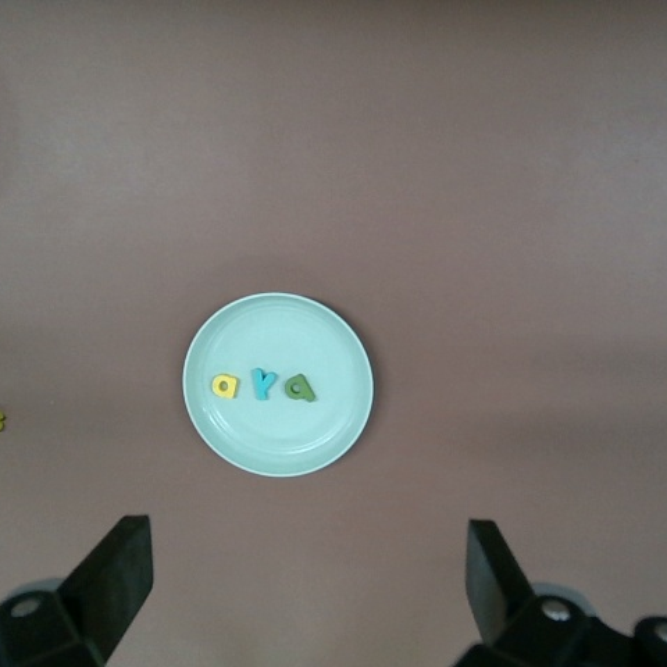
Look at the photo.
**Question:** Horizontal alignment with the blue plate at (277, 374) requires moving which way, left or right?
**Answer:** Left, I think.

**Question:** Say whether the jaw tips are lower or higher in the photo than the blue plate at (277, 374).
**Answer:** The jaw tips are lower in the photo.

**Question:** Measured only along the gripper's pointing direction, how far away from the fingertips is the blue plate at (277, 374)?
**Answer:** That'd be 0.411 meters.

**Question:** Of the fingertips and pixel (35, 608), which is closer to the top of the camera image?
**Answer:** The fingertips are closer to the top edge than pixel (35, 608).

